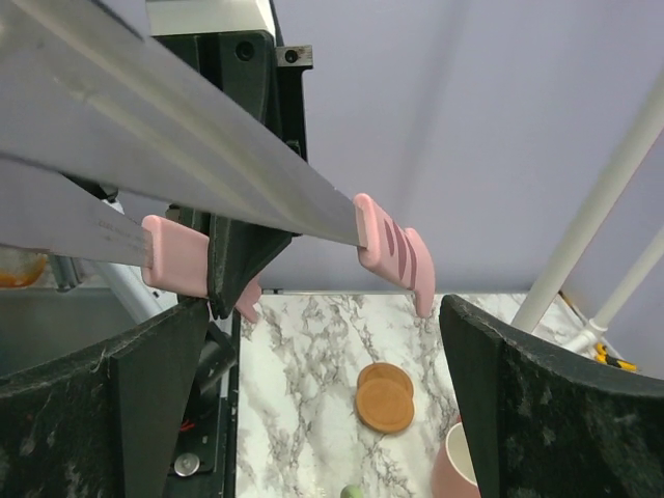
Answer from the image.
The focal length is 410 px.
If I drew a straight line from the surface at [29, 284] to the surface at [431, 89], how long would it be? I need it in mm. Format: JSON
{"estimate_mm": 769}
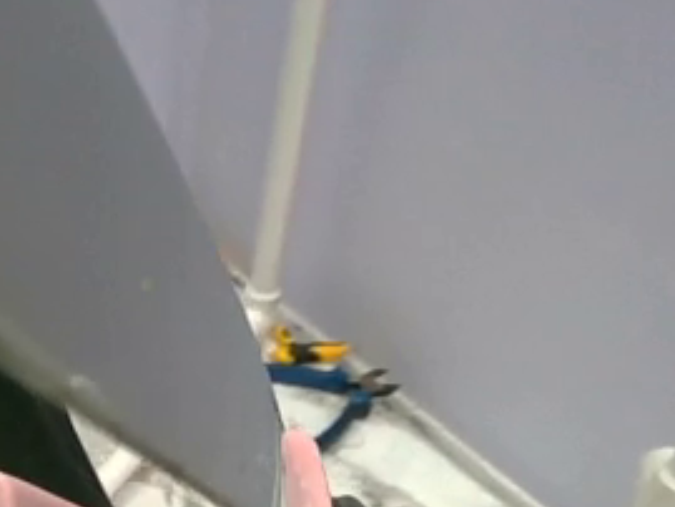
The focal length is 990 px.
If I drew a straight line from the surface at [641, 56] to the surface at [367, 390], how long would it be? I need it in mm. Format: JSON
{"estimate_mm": 362}
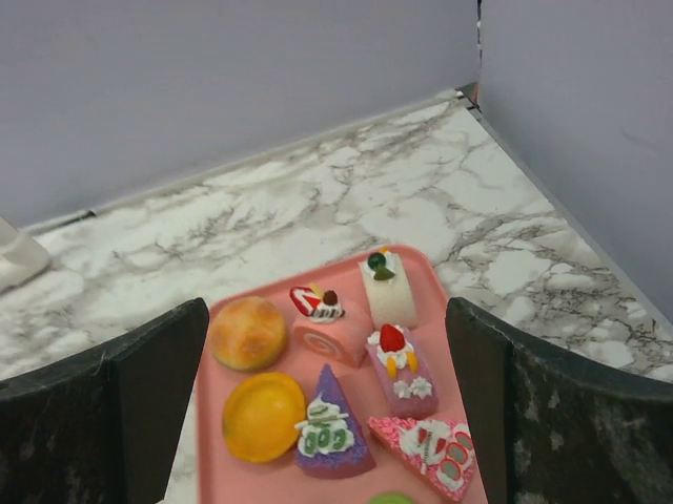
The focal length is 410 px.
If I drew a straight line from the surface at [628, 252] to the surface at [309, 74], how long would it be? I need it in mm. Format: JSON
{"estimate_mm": 389}
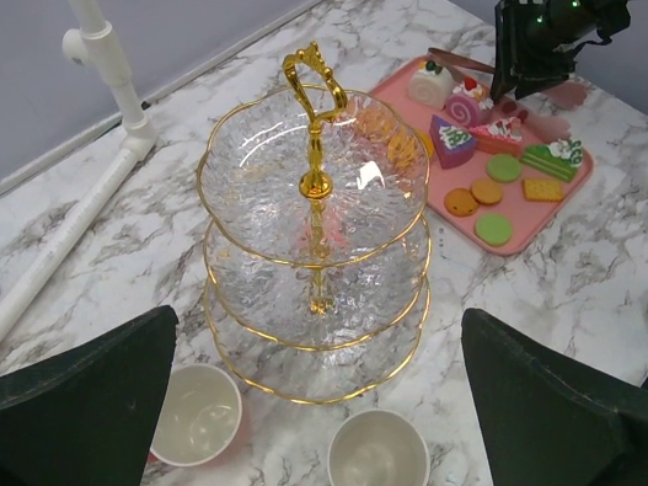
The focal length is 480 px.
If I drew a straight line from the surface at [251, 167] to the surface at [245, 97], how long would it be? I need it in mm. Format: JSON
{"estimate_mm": 399}
